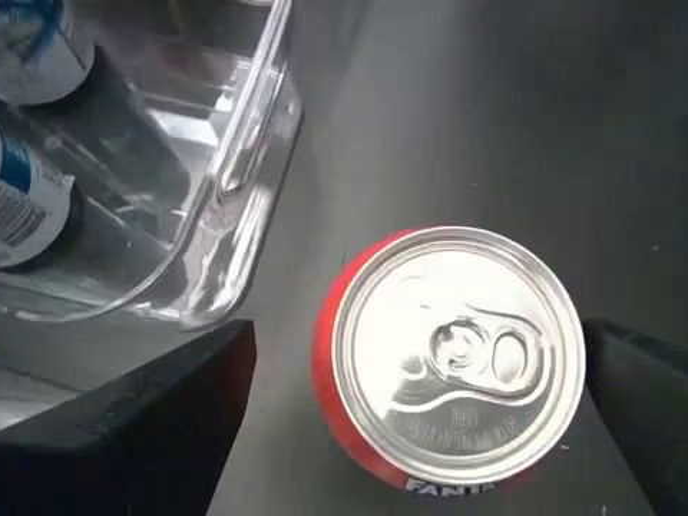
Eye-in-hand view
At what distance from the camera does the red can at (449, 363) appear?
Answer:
0.097 metres
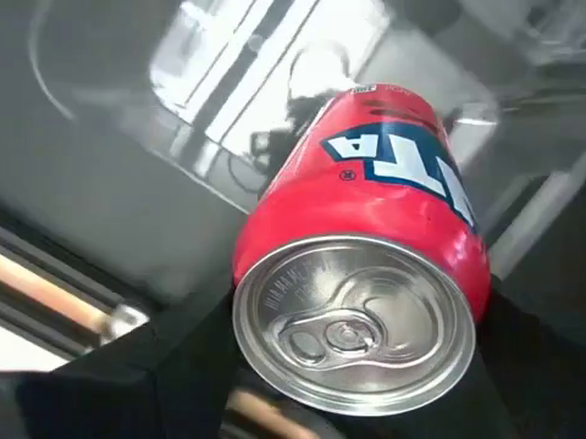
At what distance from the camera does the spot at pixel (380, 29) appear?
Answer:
0.281 metres
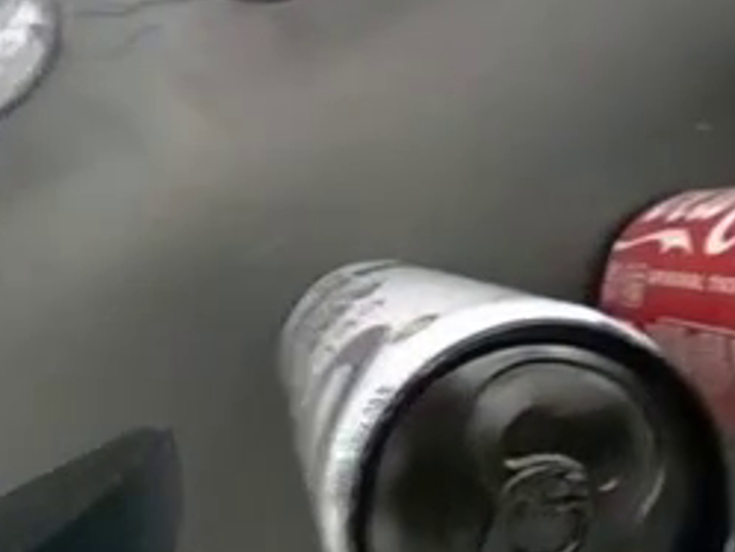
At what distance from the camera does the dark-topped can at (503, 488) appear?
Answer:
0.127 metres
